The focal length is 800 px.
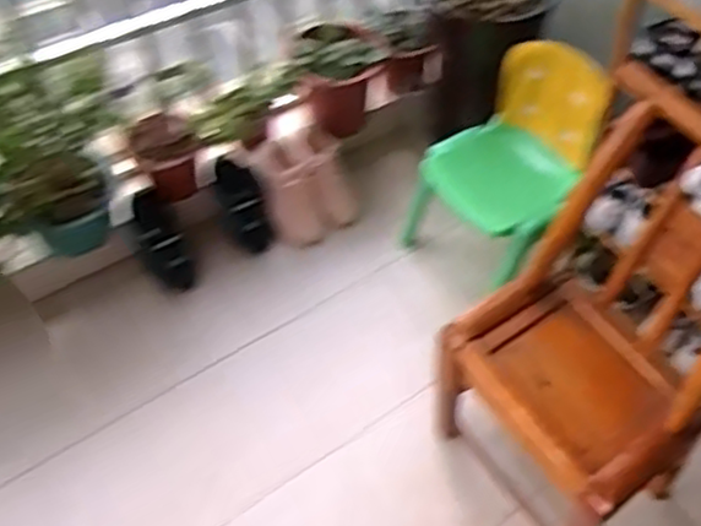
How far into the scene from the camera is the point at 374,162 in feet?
6.591

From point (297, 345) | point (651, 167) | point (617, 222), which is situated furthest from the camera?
point (297, 345)

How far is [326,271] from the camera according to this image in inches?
70.62

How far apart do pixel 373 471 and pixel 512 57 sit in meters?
0.854

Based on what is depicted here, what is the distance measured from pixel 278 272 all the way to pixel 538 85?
0.689 m

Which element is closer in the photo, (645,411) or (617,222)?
(645,411)

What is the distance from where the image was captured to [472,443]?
1.529 m

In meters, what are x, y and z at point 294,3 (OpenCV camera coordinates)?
(-0.122, -0.576, 1.771)

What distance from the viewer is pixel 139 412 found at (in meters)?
1.661

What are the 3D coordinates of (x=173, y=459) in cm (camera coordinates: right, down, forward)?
(-31.3, 35.5, 162.1)

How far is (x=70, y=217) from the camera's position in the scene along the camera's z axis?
160.8 cm

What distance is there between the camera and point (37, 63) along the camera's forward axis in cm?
156.5

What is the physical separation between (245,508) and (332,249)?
0.557 metres

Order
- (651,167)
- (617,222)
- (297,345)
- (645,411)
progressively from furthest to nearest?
(297,345), (617,222), (651,167), (645,411)

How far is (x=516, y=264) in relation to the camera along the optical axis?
1503 millimetres

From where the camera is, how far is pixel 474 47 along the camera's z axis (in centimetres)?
165.2

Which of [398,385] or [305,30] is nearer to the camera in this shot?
[398,385]

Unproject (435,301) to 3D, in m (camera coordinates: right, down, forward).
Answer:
(0.184, 0.080, 1.716)

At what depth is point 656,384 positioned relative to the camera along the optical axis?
1221 mm

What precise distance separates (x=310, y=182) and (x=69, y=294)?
20.59 inches

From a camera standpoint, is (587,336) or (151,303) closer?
(587,336)

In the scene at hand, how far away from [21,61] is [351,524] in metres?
1.029

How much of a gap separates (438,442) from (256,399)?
36.6 cm
